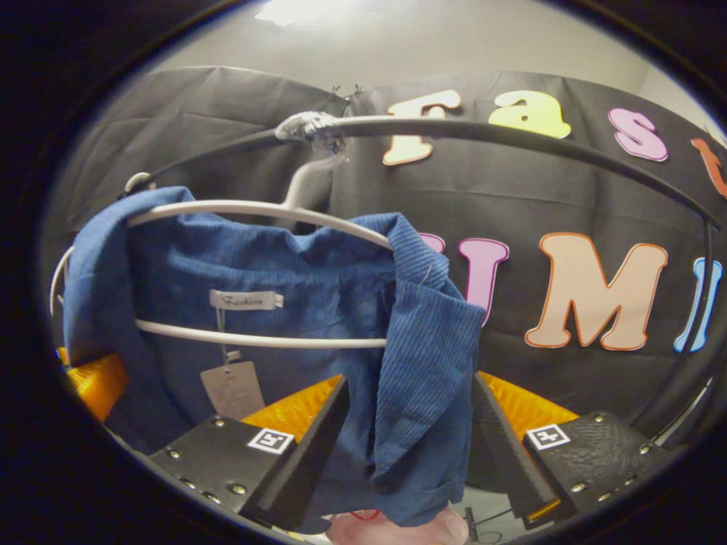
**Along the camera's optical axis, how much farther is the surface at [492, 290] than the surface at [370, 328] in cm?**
By about 29.9 centimeters.

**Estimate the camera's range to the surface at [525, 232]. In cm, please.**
Somewhere near 44.4 centimeters.

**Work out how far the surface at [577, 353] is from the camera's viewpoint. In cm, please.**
I'd estimate 37.1 centimeters.

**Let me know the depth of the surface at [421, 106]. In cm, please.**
That's 64.4 centimeters.

